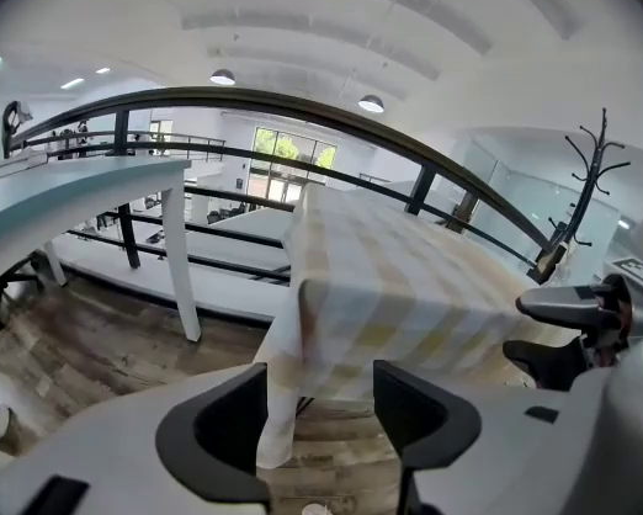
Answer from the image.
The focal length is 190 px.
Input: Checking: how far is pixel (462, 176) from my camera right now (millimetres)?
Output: 665 millimetres
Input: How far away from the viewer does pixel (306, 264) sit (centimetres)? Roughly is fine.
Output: 12 centimetres
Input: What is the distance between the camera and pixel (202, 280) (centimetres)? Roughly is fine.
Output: 94 centimetres
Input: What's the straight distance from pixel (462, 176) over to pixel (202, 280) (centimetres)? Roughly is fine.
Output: 138 centimetres
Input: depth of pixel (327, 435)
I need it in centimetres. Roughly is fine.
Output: 52 centimetres
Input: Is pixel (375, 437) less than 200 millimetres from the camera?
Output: no
